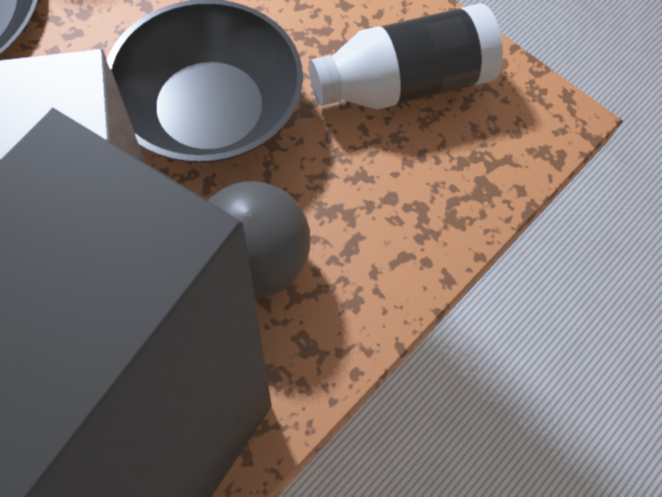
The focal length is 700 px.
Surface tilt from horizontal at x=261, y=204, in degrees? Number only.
16
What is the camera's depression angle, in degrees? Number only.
66
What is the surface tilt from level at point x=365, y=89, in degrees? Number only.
71
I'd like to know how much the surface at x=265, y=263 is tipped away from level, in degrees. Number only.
50
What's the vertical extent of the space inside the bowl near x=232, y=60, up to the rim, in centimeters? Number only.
3
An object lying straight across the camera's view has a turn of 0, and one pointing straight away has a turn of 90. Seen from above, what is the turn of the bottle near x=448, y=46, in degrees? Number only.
18
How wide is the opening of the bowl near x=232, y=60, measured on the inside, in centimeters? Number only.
12
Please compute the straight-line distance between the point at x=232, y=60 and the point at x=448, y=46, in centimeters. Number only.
15
